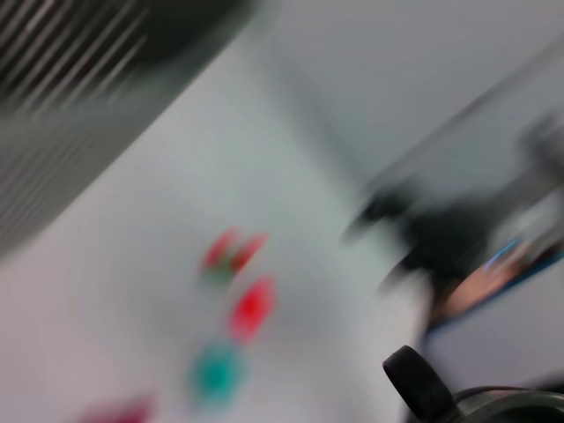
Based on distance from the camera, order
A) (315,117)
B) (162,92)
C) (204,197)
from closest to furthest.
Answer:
(162,92) → (204,197) → (315,117)

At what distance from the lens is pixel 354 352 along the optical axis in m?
0.63

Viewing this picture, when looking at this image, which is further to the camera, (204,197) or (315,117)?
(315,117)

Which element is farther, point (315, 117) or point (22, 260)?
point (315, 117)

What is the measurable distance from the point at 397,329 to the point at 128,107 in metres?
0.62

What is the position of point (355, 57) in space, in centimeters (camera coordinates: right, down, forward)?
(12.0, -23.8, 81.6)

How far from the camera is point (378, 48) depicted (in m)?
0.80

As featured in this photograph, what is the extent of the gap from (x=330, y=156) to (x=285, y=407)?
1.601 ft

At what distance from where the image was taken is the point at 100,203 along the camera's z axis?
0.44 meters

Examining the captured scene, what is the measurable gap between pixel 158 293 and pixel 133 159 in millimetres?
142

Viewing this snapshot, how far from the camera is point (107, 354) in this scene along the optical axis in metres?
0.36

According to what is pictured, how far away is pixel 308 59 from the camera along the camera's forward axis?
83.5cm

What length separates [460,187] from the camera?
2.751 ft

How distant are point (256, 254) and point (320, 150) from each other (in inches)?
13.47

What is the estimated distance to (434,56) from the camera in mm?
786

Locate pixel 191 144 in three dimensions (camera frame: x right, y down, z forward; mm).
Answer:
(-96, -80, 607)

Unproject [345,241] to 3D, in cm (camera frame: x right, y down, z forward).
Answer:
(10.2, 4.0, 80.0)

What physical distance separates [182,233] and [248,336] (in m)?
0.11

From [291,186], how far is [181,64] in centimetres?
53.4

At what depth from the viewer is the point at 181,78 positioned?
9.06 inches

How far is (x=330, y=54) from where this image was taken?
2.701 feet

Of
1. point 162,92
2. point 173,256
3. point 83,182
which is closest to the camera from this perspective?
point 162,92

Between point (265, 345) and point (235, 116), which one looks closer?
point (265, 345)
